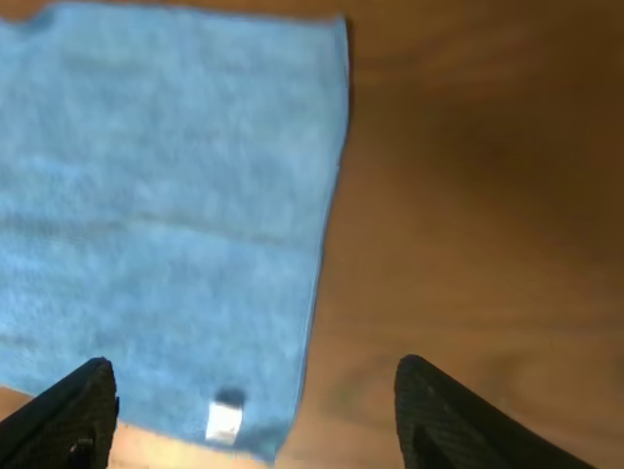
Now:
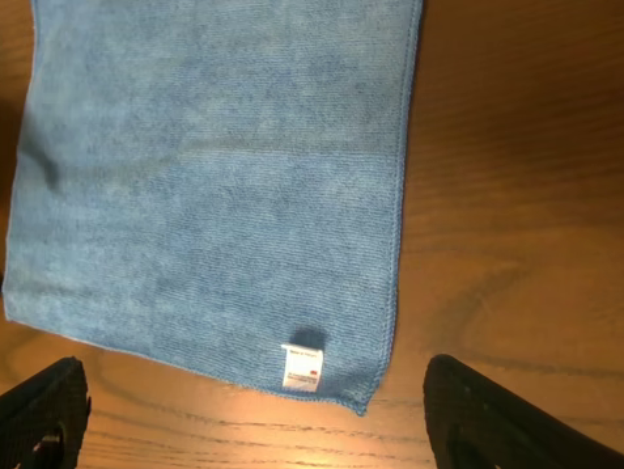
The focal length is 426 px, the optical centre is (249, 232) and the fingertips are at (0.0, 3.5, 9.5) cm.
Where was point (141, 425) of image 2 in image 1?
out of view
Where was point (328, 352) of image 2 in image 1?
[247, 412]
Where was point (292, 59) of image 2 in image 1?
[238, 158]
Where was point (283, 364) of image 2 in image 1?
[206, 420]
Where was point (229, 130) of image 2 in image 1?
[177, 209]
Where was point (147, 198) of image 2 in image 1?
[92, 258]
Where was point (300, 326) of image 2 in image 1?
[224, 388]
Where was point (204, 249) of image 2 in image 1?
[144, 312]
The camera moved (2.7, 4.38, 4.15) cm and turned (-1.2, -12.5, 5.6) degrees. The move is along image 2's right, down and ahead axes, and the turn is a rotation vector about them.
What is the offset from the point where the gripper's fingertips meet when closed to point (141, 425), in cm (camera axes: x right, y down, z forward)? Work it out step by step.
Same point in image 1: out of view, so can't triangulate
Depth by eye ≈ 28.5 cm
Right of the camera = (x − centre x) × depth ÷ focal length = (141 − 249) × 28.5 ÷ 426 = -7.2 cm
Down from the camera = (y − centre y) × depth ÷ focal length = (425 − 232) × 28.5 ÷ 426 = 12.9 cm
From the fingertips = (right, down, depth) − fingertips = (-7.2, 12.9, 28.5) − (0.0, 3.5, 9.5) = (-7.2, 9.4, 19.0) cm
Would the fingertips close on that exact spot? no
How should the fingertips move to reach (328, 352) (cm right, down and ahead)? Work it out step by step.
Same point in image 1: (247, 412)
Lens distortion: small
Without the rotation = (247, 412) rotated by (1.2, 12.5, -5.6) degrees = (359, 401)
Disparity in y = 401 − 352 = 49 px
Pixels from centre = 401 − 232 = 169 px
Depth = (focal length × move down − pixels from centre × move ahead) ÷ disparity = (426 × 4.38 − 169 × 4.15) ÷ 49 = (1865.88 − 701.35) ÷ 49 = 1164.53 ÷ 49 = 23.8 cm
Right of the camera = (x − centre x) × depth ÷ focal length = (328 − 249) × 23.8 ÷ 426 = 4.4 cm
Down from the camera = (y − centre y) × depth ÷ focal length = (352 − 232) × 23.8 ÷ 426 = 6.7 cm
From the fingertips = (right, down, depth) − fingertips = (4.4, 6.7, 23.8) − (0.0, 3.5, 9.5) = (4.4, 3.2, 14.3) cm
Would the fingertips close on that exact spot? no
